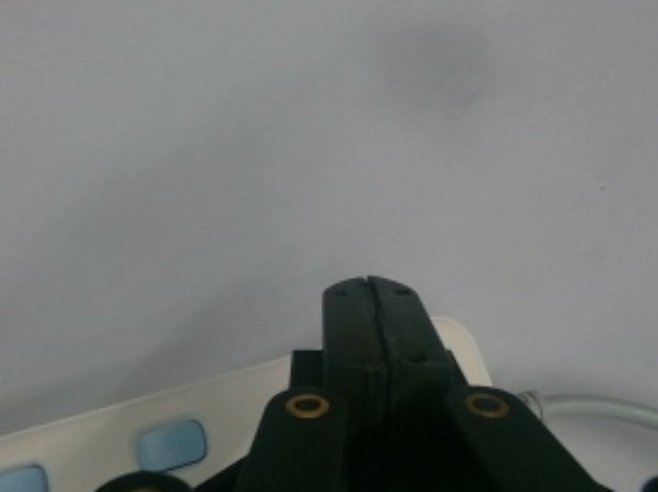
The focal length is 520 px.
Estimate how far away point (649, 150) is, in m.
0.215
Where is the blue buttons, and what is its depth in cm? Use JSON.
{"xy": [169, 442], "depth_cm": 13.9}
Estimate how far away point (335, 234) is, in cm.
19.6
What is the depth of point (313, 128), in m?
0.209
